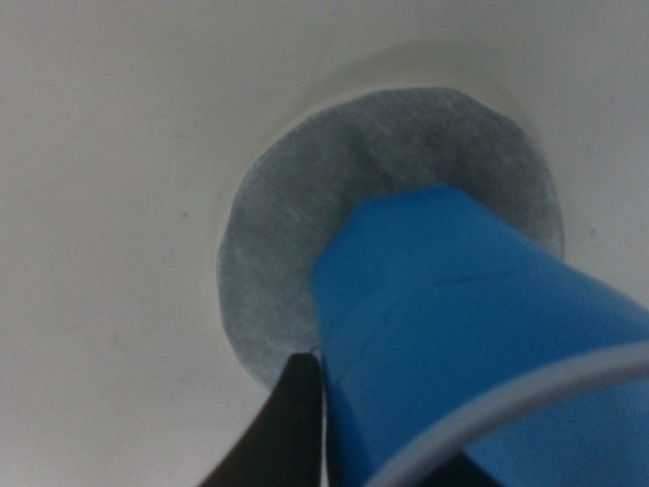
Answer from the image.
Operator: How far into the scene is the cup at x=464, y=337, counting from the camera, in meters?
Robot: 0.151 m.
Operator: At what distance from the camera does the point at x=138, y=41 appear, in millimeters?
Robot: 137 mm.
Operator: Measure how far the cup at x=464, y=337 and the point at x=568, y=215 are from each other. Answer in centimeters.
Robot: 5.1 cm.
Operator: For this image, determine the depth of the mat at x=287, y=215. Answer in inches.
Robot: 6.0 in.
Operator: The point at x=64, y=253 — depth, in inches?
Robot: 5.9 in.
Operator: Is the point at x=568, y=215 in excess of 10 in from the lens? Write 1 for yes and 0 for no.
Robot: 0
